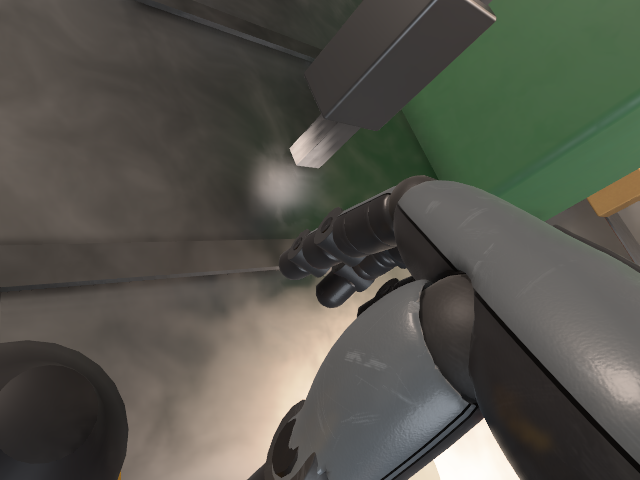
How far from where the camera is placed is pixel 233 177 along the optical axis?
0.39m

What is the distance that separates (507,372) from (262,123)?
0.42 m

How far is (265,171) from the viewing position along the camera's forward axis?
1.378ft

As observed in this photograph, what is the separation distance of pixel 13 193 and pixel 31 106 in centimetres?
7.2

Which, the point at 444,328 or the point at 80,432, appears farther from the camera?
the point at 444,328

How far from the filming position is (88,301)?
26.4cm

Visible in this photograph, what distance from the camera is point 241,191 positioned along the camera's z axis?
38.8cm

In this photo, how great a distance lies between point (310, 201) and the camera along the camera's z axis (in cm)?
43.9

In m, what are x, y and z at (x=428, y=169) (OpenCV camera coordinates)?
(0.151, -0.098, 0.640)

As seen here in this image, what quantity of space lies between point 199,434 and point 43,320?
0.348ft

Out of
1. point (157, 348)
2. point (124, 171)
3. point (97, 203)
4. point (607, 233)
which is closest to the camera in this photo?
point (157, 348)

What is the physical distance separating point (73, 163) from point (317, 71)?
0.19 meters

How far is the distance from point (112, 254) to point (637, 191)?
237.0cm

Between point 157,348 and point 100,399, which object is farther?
point 157,348

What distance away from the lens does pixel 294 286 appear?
371mm

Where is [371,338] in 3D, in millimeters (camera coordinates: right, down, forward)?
(10, 19, 89)

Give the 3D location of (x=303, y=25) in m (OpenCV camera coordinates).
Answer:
(-0.022, -0.290, 0.622)

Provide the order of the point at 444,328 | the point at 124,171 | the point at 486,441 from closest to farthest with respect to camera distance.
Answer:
the point at 444,328
the point at 124,171
the point at 486,441

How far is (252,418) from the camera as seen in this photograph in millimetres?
291

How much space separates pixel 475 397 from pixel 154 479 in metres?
0.22

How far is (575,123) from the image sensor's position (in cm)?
51.9

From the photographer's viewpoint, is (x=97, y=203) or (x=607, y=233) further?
(x=607, y=233)

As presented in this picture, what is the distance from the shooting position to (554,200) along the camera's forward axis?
719 mm
